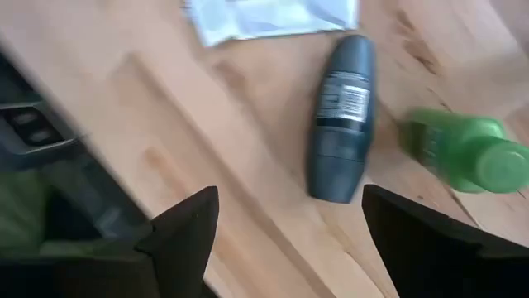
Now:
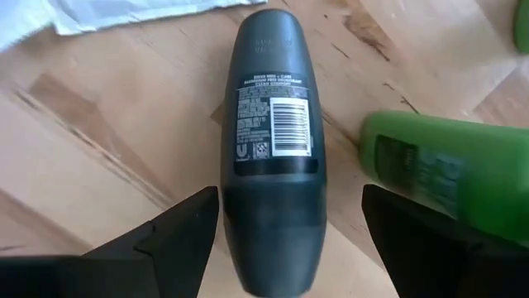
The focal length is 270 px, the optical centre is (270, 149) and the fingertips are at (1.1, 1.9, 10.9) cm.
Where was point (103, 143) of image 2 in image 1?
[244, 101]
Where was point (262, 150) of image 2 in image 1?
[335, 112]
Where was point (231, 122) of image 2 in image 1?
[319, 96]
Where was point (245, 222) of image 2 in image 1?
[316, 148]
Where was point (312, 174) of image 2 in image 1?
[362, 132]
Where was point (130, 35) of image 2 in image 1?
[272, 42]
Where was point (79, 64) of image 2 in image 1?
[241, 56]
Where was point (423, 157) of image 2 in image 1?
[427, 131]
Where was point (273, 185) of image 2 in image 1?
[336, 132]
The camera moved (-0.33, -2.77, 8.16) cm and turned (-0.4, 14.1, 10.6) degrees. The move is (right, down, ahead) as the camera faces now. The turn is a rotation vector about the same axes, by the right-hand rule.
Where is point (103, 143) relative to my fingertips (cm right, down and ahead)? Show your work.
In image 1: (244, 101)
Lens distortion: small
With the camera's turn undone = (244, 101) rotated by (0.4, -14.1, -10.6) degrees = (165, 108)
Parallax in x = 165 − 103 = 62 px
Pixels from centre = 165 − 270 = -105 px
Depth = (focal length × move right − pixels from centre × move ahead) ÷ parallax = (270 × (-0.33) − (-105) × 8.16) ÷ 62 = (-89.1 − (-856.8)) ÷ 62 = 767.7 ÷ 62 = 12.4 cm
Right of the camera = (x − centre x) × depth ÷ focal length = (103 − 270) × 12.4 ÷ 270 = -7.7 cm
Down from the camera = (y − centre y) × depth ÷ focal length = (143 − 149) × 12.4 ÷ 270 = -0.3 cm
From the fingertips = (right, down, depth) − fingertips = (-7.7, -0.3, 12.4) − (1.1, 1.9, 10.9) = (-8.8, -2.2, 1.5) cm
Would the fingertips close on that exact spot? no
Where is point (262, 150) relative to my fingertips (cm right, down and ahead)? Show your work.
In image 1: (335, 112)
Lens distortion: small
With the camera's turn undone = (335, 112) rotated by (0.4, -14.1, -10.6) degrees = (260, 106)
Parallax in y = 106 − 150 = -44 px
Pixels from centre = 106 − 149 = -43 px
Depth = (focal length × move down − pixels from centre × move ahead) ÷ parallax = (270 × (-2.77) − (-43) × 8.16) ÷ (-44) = (-747.9 − (-350.88)) ÷ (-44) = -397.02 ÷ (-44) = 9.0 cm
Right of the camera = (x − centre x) × depth ÷ focal length = (262 − 270) × 9.0 ÷ 270 = -0.3 cm
Down from the camera = (y − centre y) × depth ÷ focal length = (150 − 149) × 9.0 ÷ 270 = 0.0 cm
From the fingertips = (right, down, depth) − fingertips = (-0.3, 0.0, 9.0) − (1.1, 1.9, 10.9) = (-1.4, -1.9, -1.9) cm
Would the fingertips close on that exact spot? no
